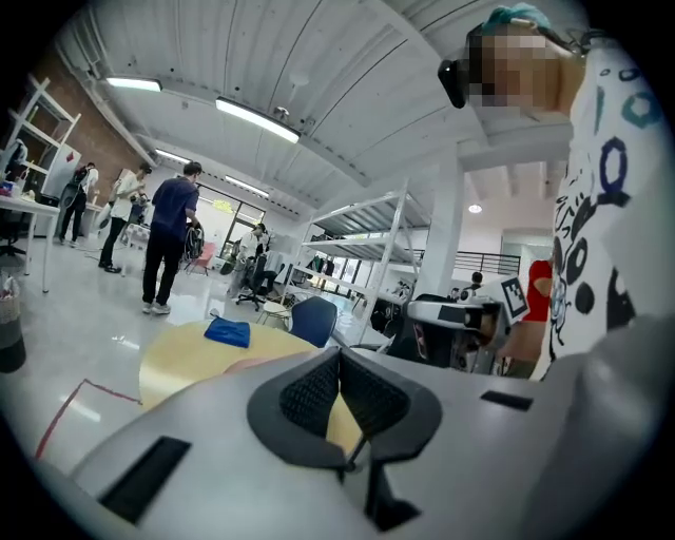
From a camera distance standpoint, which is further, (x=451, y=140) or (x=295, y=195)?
(x=295, y=195)

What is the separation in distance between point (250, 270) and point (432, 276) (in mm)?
2855

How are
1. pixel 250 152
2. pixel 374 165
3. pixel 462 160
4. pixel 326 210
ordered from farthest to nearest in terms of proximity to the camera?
pixel 326 210
pixel 250 152
pixel 374 165
pixel 462 160

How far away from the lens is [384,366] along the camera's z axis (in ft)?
0.259

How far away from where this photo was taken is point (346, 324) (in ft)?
5.271

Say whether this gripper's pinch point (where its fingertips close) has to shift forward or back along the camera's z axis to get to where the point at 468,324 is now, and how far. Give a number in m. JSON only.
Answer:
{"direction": "forward", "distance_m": 0.049}

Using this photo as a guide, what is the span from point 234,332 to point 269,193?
4868mm

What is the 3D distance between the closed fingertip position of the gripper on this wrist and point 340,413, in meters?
0.373

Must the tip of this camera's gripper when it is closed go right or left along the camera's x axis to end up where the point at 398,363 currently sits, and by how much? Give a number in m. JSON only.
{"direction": "right", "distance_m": 0.026}

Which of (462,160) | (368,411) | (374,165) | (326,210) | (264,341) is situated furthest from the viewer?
(326,210)

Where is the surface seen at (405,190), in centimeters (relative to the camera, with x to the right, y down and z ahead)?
(57.0, -65.6, 118.1)

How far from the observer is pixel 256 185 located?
381.9 cm

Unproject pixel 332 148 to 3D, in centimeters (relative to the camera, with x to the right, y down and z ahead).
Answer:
(-6.0, -192.9, 217.4)

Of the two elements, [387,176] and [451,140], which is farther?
[387,176]

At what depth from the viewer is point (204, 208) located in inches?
158.19

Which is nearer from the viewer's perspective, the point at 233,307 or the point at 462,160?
the point at 462,160

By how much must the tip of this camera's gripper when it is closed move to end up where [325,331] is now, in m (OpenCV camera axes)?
(-0.098, 0.447, 1.118)

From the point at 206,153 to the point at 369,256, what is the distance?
4444 millimetres

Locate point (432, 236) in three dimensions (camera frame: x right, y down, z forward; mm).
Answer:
(901, -307, 1346)

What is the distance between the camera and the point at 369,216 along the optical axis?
74.05 inches

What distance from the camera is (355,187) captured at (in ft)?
9.683

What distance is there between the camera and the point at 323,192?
368.3cm

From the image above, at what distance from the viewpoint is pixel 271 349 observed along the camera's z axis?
0.502 meters

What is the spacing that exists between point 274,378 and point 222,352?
18.23 inches

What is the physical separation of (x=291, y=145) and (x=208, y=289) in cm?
312.8

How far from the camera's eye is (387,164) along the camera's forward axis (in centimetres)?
217.8

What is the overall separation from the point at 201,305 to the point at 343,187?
134.55 inches
